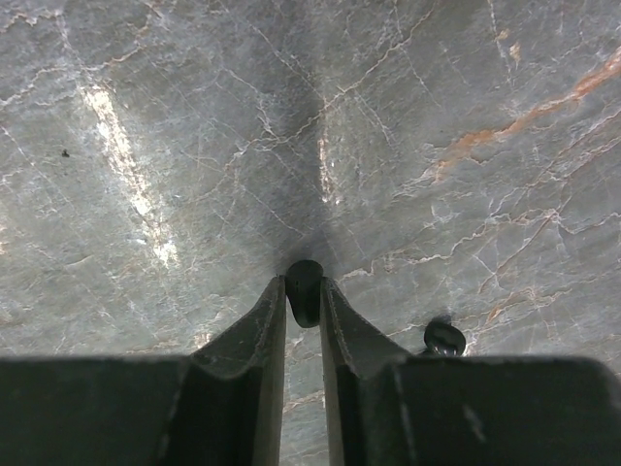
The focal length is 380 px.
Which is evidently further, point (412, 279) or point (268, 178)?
point (412, 279)

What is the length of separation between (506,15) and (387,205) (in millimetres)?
72

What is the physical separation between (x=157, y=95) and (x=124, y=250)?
0.194ft

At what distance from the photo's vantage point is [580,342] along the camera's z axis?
0.657 feet

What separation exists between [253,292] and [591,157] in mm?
145

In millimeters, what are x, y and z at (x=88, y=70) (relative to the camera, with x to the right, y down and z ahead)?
(-66, -49, 112)

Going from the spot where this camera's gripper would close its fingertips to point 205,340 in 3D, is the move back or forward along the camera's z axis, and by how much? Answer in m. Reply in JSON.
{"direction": "forward", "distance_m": 0.019}

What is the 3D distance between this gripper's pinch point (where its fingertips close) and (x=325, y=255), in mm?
16

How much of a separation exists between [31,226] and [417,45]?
146mm

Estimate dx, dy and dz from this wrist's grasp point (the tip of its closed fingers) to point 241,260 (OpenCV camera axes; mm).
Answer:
(-25, -10, 1)

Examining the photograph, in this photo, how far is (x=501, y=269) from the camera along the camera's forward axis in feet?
0.555

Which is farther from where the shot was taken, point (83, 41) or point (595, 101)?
point (595, 101)

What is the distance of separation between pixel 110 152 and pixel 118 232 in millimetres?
30

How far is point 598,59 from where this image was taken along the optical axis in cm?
13.0

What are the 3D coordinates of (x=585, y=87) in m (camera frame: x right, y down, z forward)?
(0.099, -0.052, 0.134)

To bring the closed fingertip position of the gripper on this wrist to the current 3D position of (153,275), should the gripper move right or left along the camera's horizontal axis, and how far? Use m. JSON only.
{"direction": "left", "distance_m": 0.059}

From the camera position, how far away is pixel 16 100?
4.48 inches

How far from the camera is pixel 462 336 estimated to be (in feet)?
0.569

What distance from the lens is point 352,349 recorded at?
0.263ft

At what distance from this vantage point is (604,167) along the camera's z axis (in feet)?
0.495

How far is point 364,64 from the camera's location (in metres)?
0.122

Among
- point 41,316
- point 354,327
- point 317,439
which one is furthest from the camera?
point 317,439

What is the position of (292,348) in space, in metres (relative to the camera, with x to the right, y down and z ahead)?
(-0.007, 0.053, 0.176)

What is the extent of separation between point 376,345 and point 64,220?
117 mm

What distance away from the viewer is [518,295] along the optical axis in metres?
0.178

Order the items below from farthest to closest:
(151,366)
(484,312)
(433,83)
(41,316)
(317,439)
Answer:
(317,439)
(484,312)
(41,316)
(433,83)
(151,366)

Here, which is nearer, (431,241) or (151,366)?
(151,366)
